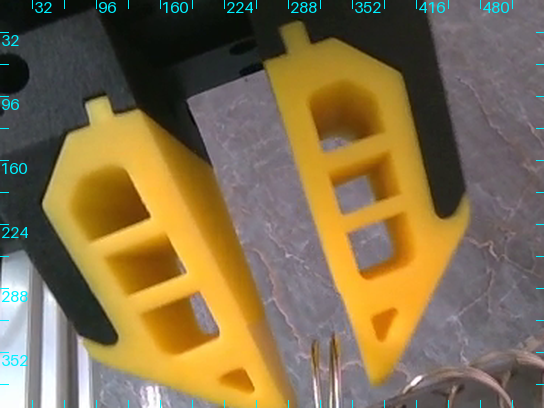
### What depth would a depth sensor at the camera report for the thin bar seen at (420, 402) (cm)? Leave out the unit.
26.9

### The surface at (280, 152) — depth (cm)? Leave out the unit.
41.2

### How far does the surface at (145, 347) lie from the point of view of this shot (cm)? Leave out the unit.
10.0

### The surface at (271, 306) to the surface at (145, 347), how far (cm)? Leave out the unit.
24.1

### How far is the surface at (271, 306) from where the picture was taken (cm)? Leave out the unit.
33.8

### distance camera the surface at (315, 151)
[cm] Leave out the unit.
9.4

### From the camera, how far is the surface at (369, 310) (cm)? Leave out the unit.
10.0

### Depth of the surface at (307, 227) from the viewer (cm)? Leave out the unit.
36.7

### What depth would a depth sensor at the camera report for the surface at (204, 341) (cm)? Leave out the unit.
10.6

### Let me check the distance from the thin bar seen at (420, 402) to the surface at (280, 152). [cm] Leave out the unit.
20.6

